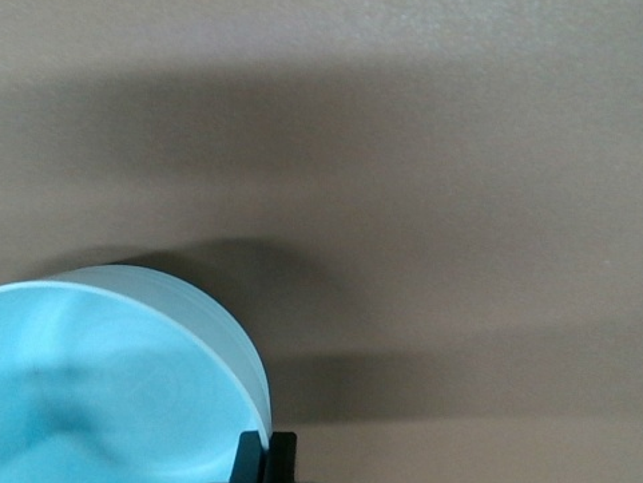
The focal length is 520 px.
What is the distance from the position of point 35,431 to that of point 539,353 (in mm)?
190

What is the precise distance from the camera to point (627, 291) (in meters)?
0.176

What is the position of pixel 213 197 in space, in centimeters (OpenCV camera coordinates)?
(-3.6, -1.5, 17.3)

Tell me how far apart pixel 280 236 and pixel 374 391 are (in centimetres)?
7.0

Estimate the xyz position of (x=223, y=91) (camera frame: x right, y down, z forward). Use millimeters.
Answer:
(-30, -46, 162)

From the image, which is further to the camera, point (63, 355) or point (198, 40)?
point (63, 355)

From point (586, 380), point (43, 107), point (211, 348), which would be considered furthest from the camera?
point (586, 380)

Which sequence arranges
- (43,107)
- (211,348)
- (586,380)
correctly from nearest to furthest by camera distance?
(211,348) < (43,107) < (586,380)

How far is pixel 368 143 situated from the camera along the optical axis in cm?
16.5

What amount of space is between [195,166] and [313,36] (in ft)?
0.179

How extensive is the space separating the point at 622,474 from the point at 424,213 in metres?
0.134

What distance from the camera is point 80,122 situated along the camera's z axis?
167 millimetres

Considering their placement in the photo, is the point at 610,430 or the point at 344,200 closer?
the point at 344,200

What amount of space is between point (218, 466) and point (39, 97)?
0.494 ft

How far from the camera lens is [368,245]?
176mm

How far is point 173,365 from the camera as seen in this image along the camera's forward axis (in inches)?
7.58

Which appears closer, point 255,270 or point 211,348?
point 211,348

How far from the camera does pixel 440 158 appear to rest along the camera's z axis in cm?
16.5

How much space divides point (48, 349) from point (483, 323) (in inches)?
6.32

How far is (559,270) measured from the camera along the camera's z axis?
0.175 m

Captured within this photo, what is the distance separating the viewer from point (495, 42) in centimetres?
15.4

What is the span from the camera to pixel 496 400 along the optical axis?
0.192 m

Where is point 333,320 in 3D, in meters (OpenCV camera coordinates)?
(0.004, 0.028, 0.185)
